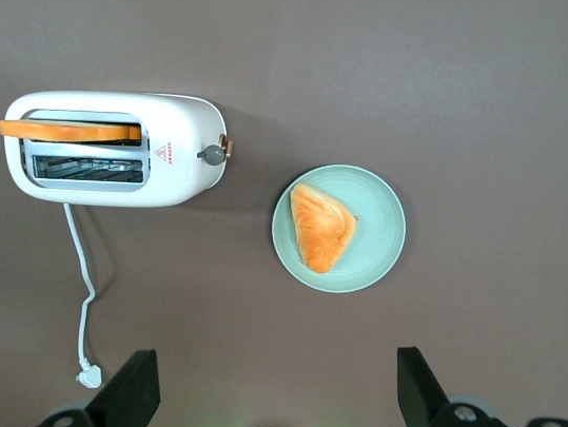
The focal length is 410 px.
(1) Can you tell if the pale green plate seen at (x=387, y=226) is closer to the camera than the cream-white toaster seen at (x=114, y=148)?
Solution: no
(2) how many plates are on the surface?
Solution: there is one plate.
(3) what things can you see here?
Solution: there's a white toaster with an orange-brown slice in it, a cord with a plug, a pale green plate with a golden pastry, and two black gripper fingers.
(4) Which one is deeper in the image, the spot at pixel (x=357, y=336) or the point seen at (x=213, y=155)?
Solution: the spot at pixel (x=357, y=336)
(5) Find the distance between the golden pastry seen at (x=322, y=226) and the camera. Don't use digits.
Solution: fifty-eight centimetres
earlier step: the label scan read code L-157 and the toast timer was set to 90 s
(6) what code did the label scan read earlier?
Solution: it read L-157
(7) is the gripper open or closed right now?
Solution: the gripper is open, with its fingers spread apart.
